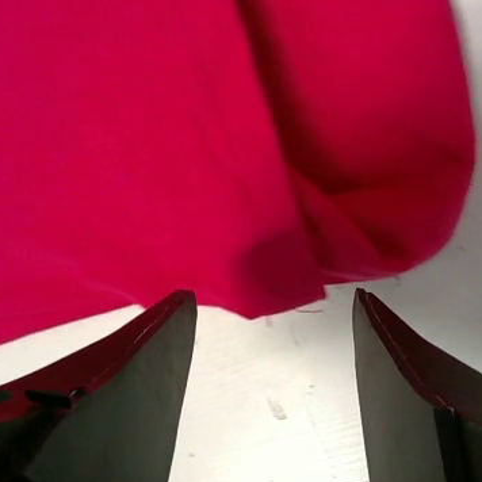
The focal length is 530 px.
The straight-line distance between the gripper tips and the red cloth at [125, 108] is 8.8 cm.
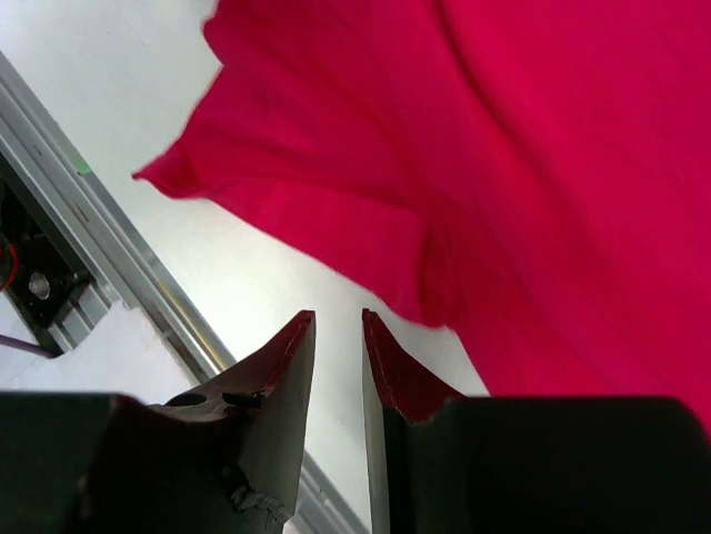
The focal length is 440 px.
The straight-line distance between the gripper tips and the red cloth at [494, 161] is 9.7 cm.
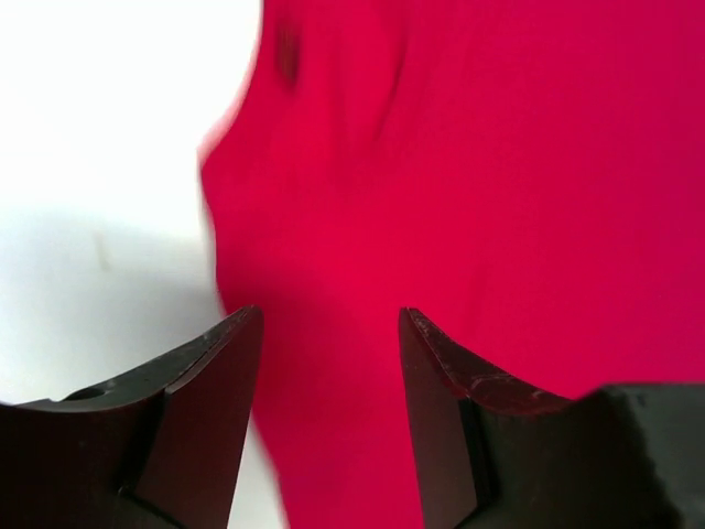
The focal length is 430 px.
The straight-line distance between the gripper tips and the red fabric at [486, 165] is 18.1 cm.
